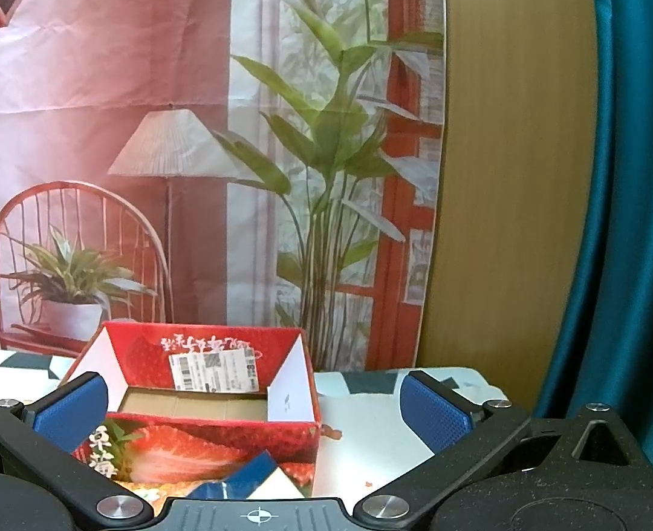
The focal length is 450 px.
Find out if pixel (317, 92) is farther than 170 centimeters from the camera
No.

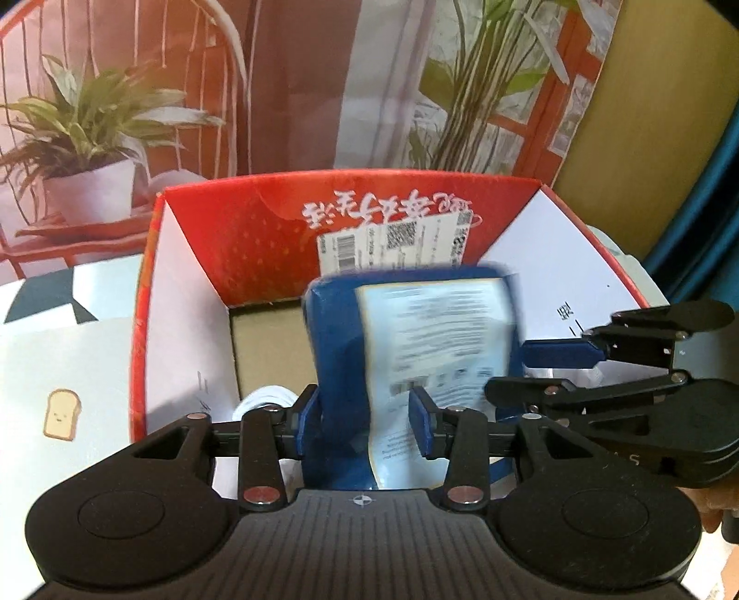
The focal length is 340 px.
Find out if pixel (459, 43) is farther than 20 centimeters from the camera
Yes.

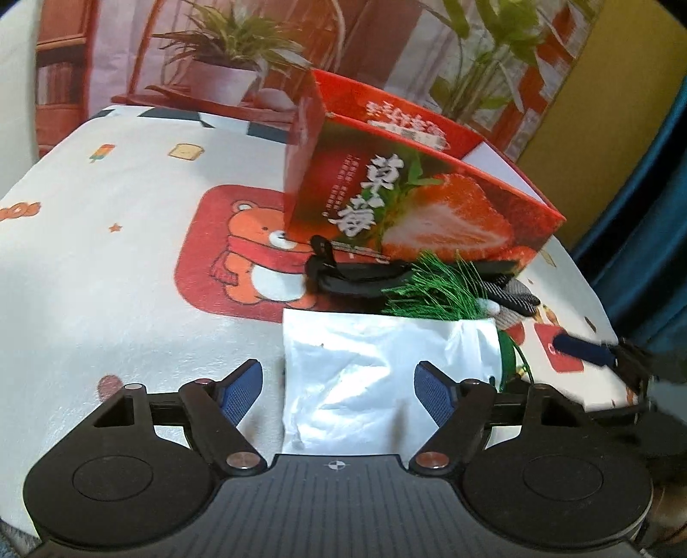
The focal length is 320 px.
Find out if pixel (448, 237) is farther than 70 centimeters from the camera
No.

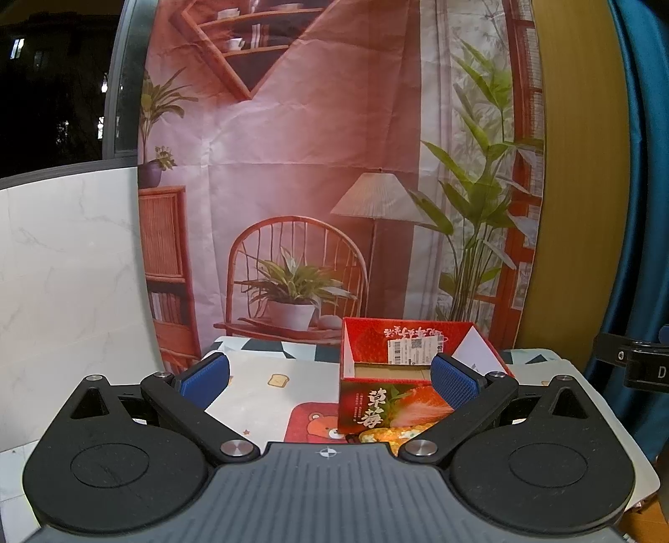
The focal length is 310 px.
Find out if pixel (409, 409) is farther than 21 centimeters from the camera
Yes.

